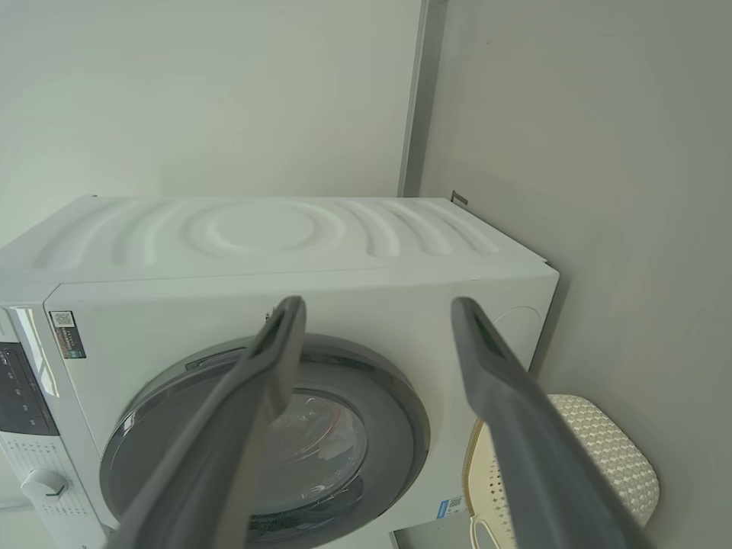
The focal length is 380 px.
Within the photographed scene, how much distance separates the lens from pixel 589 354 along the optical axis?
537 mm

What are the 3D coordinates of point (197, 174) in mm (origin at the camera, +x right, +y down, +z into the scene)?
(-416, -247, 940)

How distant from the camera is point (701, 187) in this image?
1.330 ft

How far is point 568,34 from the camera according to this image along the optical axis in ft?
1.98

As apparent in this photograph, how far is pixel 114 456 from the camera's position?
1.473ft

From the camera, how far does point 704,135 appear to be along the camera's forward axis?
404mm

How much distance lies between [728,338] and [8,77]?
4.233 ft

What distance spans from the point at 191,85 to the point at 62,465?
79.2 centimetres

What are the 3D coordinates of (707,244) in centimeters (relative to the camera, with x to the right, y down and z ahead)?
(36.8, -3.3, 39.6)

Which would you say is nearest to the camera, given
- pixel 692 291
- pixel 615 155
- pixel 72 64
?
pixel 692 291

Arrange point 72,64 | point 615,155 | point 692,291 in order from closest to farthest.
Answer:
point 692,291 → point 615,155 → point 72,64

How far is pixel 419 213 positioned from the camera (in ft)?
2.61

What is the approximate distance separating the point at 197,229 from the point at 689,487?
2.484ft

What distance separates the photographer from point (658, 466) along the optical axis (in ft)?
1.39

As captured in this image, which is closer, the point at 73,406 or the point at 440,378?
the point at 73,406

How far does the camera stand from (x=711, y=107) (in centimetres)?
39.8

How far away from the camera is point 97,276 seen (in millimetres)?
461

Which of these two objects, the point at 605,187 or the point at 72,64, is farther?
the point at 72,64

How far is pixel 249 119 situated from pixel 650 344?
0.91 meters

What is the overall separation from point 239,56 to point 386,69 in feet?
1.13

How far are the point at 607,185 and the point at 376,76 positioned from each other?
639 mm

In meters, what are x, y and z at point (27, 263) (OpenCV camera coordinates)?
(-0.430, -0.015, 0.463)

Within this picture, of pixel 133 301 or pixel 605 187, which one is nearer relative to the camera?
pixel 133 301
